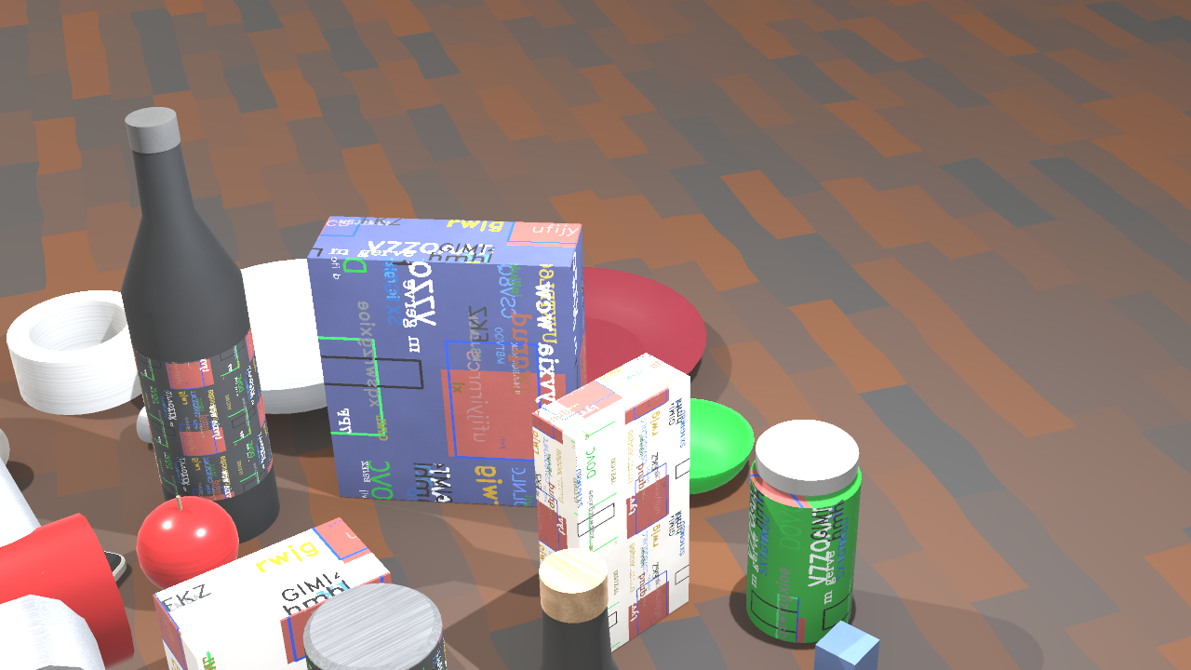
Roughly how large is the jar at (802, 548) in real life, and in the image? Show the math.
Actual span ~ 13.8 cm
Edges: (800, 642), (807, 420)
Span in pixels = sqrt((807 - 800)**2 + (642 - 420)**2) = 222 px
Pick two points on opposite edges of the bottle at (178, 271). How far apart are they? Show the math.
Actual span ~ 27.8 cm
Edges: (146, 108), (227, 512)
Span in pixels = sqrt((227 - 146)**2 + (512 - 108)**2) = 412 px
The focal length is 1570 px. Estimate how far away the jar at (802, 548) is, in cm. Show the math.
Distance from the camera = focal length * actual span / span in pixels = 1570 * 13.8 / 222 = 97.6 cm
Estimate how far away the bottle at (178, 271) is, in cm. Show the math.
Distance from the camera = focal length * actual span / span in pixels = 1570 * 27.8 / 412 = 105.9 cm
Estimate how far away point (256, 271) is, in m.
1.293
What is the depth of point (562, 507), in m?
0.905
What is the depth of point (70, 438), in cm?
118.3
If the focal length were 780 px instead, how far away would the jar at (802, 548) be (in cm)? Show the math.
Distance from the camera = focal length * actual span / span in pixels = 780 * 13.8 / 222 = 48.5 cm
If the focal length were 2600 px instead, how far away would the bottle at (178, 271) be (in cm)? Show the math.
Distance from the camera = focal length * actual span / span in pixels = 2600 * 27.8 / 412 = 175.4 cm
